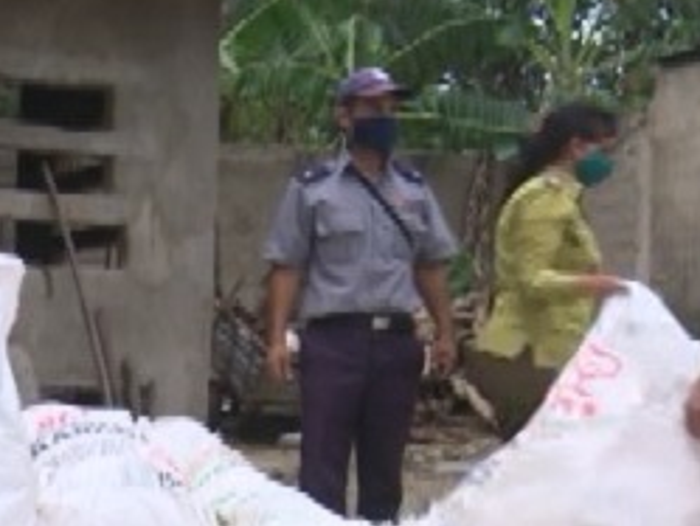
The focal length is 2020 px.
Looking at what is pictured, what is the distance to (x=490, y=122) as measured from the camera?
16.5 meters

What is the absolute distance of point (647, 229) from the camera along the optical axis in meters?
15.9

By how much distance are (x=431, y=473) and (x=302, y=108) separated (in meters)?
8.44

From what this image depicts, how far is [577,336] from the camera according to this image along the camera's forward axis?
18.4 feet

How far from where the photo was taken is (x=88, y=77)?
661cm

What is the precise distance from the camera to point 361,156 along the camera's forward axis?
213 inches

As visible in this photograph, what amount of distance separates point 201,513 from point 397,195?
2.12m

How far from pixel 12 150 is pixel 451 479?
11.4ft

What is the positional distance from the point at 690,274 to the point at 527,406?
9.88 m

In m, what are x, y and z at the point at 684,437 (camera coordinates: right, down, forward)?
(0.52, 0.27, 3.17)

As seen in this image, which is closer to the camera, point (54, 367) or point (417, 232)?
point (417, 232)

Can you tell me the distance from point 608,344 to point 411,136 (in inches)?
544

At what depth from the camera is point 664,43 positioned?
19.8 metres

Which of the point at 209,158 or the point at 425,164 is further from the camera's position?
the point at 425,164

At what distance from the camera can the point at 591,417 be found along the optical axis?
3232 mm

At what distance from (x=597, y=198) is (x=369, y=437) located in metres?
11.3

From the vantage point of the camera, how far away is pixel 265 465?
9.65m

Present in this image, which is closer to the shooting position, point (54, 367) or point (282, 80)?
point (54, 367)

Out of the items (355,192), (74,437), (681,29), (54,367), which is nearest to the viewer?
(74,437)

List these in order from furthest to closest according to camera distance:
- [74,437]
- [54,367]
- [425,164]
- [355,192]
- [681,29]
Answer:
[681,29] > [425,164] > [54,367] > [355,192] > [74,437]

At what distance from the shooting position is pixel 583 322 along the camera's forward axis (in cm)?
560

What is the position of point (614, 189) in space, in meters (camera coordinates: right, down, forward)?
(2.09, -0.57, 16.20)

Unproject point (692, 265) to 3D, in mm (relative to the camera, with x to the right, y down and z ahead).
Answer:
(2562, 25, 15333)
